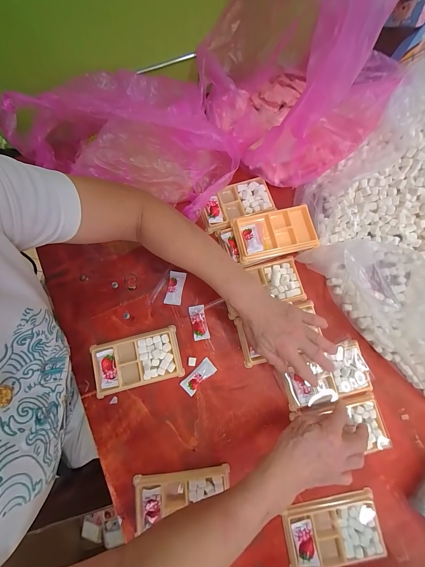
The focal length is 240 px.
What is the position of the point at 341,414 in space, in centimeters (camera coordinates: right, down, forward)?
(17.8, 18.0, 33.1)

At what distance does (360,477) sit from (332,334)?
21.4 cm

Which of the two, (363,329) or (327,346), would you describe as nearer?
(327,346)

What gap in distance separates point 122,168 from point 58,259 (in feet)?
0.627

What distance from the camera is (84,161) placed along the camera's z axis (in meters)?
0.381

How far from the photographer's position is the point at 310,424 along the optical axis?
31.5 centimetres

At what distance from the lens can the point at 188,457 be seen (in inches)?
14.43

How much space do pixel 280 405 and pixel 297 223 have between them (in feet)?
1.012

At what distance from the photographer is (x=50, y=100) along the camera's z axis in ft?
1.036

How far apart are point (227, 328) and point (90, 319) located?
22.9 centimetres

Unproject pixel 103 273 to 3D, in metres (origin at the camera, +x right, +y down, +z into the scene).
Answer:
(-0.188, -0.018, 0.418)

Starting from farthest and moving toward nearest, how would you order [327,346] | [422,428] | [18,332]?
[422,428], [327,346], [18,332]

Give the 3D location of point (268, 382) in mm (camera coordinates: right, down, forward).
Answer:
(91, 161, 393)

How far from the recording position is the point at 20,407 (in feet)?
0.791

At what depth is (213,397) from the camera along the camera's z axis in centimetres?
38.6

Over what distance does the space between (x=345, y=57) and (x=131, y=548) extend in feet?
2.012

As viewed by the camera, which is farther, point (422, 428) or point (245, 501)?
point (422, 428)

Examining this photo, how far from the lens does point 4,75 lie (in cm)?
34.3

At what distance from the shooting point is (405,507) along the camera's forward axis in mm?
359

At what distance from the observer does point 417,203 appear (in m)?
0.412

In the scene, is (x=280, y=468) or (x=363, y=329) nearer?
(x=280, y=468)

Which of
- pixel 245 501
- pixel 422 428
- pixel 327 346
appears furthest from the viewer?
pixel 422 428

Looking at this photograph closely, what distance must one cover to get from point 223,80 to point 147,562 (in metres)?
0.668
